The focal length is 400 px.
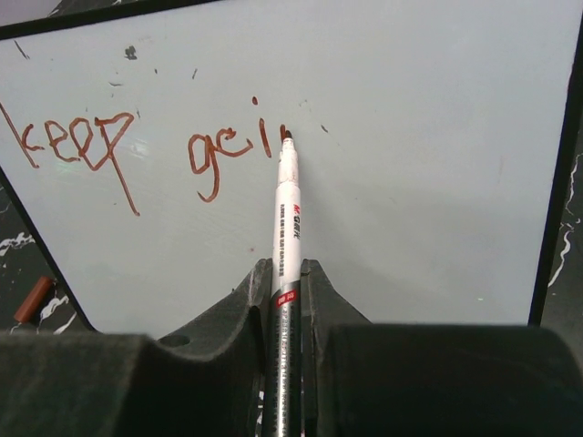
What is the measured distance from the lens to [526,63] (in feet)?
0.46

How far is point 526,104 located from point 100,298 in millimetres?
272

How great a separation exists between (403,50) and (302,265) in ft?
0.29

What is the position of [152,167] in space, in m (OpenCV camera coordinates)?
(-0.072, -0.026, 0.207)

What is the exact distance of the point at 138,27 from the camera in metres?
0.17

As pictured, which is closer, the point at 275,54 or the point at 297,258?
the point at 297,258

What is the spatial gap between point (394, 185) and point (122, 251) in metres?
0.17

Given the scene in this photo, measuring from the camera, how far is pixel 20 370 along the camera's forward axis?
1.27 inches

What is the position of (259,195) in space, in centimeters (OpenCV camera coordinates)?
(-1.6, -1.2, 19.8)

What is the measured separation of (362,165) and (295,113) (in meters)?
0.04

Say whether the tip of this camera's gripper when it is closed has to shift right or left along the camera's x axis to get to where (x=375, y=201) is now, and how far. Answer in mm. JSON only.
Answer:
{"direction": "right", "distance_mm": 41}

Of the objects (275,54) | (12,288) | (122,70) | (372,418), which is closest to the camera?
(372,418)

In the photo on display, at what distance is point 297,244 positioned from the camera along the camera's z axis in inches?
5.44

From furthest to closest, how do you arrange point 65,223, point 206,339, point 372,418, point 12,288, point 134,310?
point 12,288 → point 134,310 → point 65,223 → point 206,339 → point 372,418

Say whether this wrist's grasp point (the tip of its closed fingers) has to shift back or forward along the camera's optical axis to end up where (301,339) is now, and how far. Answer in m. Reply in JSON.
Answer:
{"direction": "back", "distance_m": 0.042}

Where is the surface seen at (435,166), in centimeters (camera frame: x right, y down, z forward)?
(6.2, -2.2, 16.6)

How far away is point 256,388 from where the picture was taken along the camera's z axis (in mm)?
95

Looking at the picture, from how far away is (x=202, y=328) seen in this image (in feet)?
0.27

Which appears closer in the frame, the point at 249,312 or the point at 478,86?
the point at 249,312

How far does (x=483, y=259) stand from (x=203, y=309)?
16.8 cm

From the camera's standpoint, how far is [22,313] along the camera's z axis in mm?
352

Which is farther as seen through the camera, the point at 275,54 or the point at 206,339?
the point at 275,54

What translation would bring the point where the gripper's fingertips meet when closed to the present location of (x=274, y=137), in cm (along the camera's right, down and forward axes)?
(-0.6, -5.6, 3.0)

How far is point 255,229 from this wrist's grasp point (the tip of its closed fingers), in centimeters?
6.5

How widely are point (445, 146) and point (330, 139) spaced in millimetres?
49

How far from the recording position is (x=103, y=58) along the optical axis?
0.18m

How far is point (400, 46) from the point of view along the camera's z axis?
148 mm
